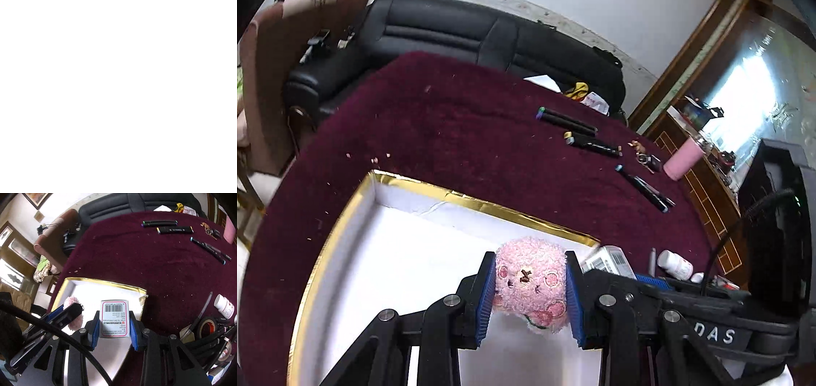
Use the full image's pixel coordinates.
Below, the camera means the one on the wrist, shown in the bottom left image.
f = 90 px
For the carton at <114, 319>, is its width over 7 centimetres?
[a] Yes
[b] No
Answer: b
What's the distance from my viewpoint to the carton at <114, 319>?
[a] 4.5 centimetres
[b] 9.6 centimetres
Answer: b
